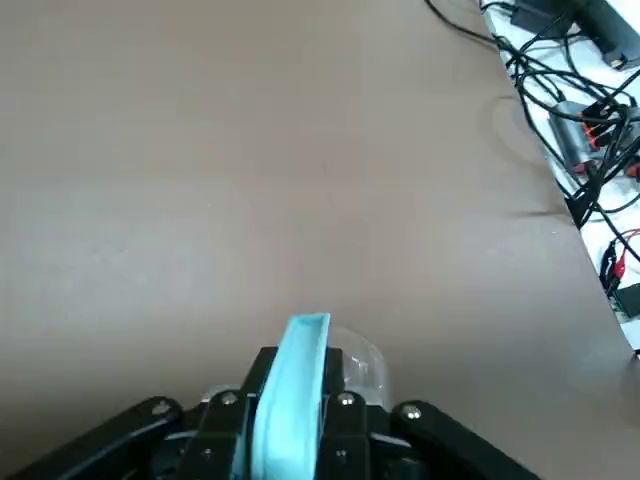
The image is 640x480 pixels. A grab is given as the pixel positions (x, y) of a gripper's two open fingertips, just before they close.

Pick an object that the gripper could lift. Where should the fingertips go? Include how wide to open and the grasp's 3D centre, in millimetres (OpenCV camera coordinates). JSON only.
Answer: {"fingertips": [[555, 90], [560, 67]], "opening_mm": 53, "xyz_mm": [343, -242, 557]}

